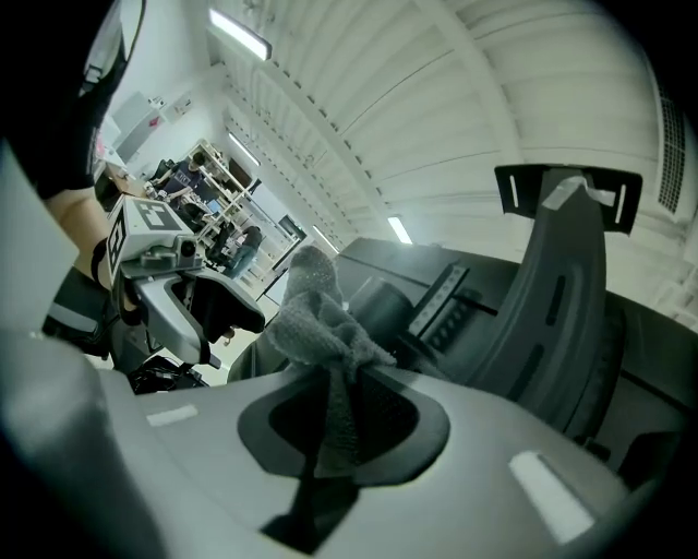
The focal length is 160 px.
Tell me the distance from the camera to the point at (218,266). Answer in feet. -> 9.5 feet from the camera.
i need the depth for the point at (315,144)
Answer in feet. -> That's 7.0 feet.
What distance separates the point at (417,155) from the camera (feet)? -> Close to 4.2 feet.
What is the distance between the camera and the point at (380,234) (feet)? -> Roughly 10.1 feet.
